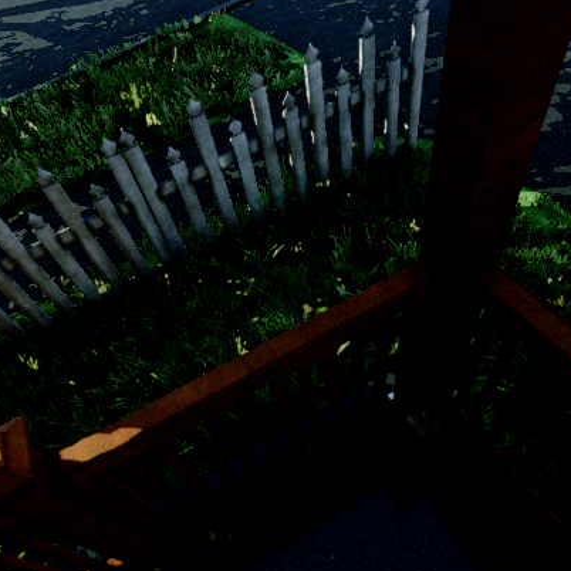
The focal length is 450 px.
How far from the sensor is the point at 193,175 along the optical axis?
2779 millimetres

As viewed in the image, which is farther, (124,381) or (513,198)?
(124,381)

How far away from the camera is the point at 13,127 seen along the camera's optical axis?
4.95 meters

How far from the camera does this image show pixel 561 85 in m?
3.91

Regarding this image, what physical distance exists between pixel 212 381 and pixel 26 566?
2.60 feet

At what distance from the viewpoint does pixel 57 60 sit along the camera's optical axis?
6.52 metres

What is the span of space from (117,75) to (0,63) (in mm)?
2859

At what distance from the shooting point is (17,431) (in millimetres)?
865

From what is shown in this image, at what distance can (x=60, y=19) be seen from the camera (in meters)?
7.59

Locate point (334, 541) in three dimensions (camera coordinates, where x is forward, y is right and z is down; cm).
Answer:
(162, 17, 93)

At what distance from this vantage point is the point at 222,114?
4.57m

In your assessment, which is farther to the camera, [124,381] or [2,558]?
[124,381]

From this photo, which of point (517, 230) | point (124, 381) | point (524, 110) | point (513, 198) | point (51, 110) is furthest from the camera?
point (51, 110)

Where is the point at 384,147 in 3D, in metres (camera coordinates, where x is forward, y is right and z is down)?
(3.45, 0.69, -1.00)

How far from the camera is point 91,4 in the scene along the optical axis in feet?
25.4

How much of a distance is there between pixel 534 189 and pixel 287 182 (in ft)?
5.51

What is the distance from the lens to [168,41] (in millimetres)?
6224

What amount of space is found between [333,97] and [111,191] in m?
2.23

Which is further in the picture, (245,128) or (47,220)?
(245,128)

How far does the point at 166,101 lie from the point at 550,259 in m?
3.88

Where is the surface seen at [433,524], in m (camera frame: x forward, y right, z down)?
(1.63, 0.51, 0.85)

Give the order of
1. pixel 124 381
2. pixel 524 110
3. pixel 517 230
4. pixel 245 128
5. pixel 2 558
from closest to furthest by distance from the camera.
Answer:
pixel 524 110 < pixel 2 558 < pixel 124 381 < pixel 517 230 < pixel 245 128

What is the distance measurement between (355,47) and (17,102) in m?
4.35
